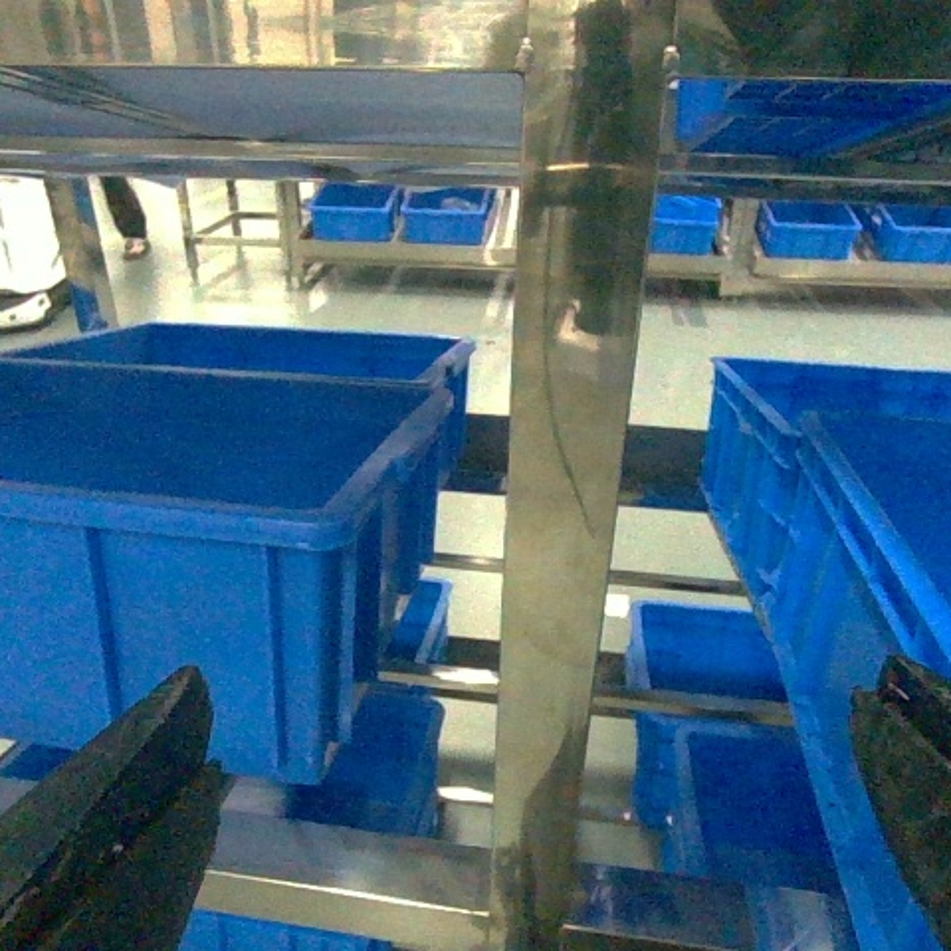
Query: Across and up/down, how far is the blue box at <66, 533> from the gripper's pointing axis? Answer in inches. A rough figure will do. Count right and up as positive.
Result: -9, -6
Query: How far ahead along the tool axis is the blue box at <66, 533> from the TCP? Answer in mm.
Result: 275
